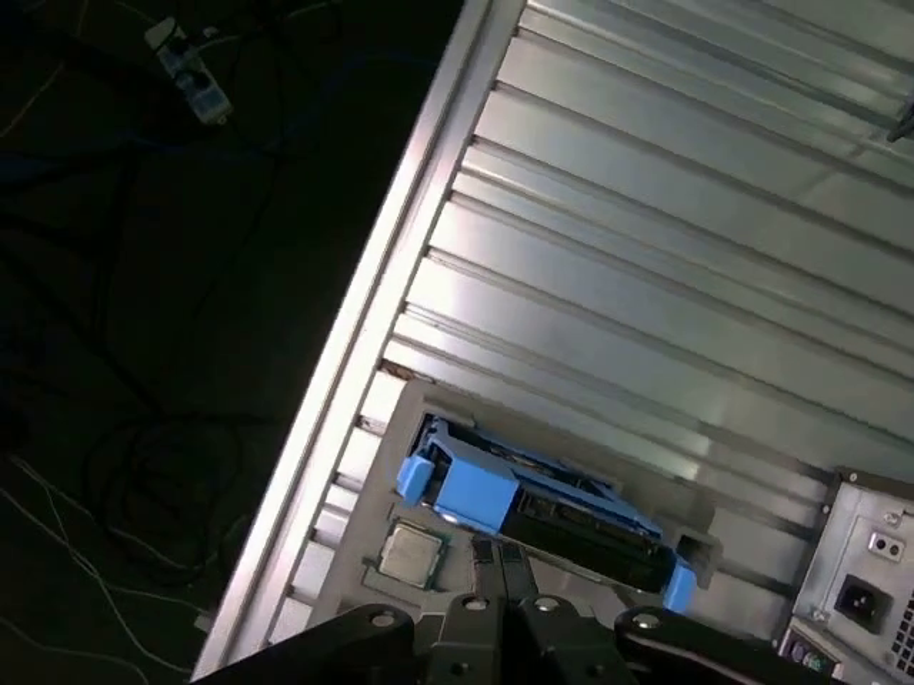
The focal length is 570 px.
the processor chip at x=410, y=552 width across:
3.4 centimetres.
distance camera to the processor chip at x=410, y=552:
34.5 centimetres.
